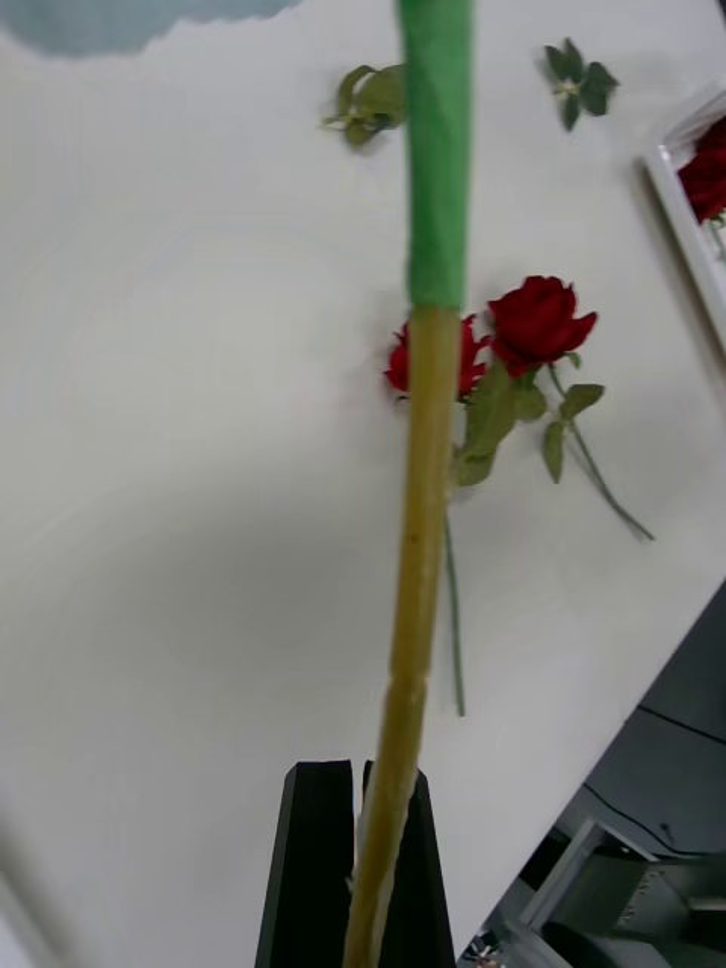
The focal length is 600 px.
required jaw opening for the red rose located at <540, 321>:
8 centimeters
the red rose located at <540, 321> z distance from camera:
50 centimeters
